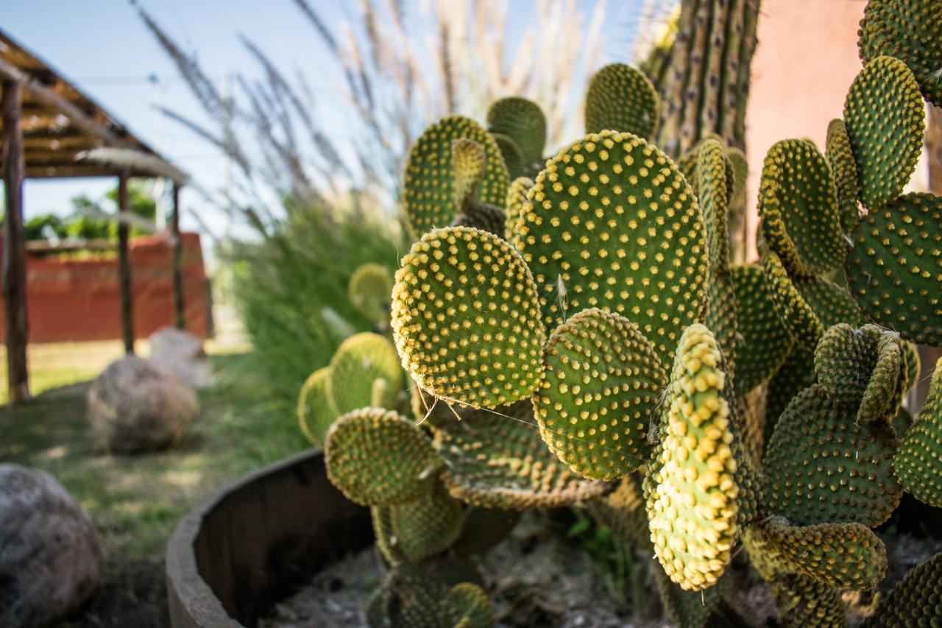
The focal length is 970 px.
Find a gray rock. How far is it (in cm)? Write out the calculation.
Pixel: (140, 406)
Edges: (88, 403), (198, 409)
Span in the image = sqrt((198 - 88)^2 + (409 - 403)^2) = 110 px
Actual span: about 47.0 cm
Depth = focal length * actual span / span in the image = 970 * 47.0 / 110 = 414.5 cm
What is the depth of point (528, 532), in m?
2.64
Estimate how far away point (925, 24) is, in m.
1.77
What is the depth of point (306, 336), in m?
3.17
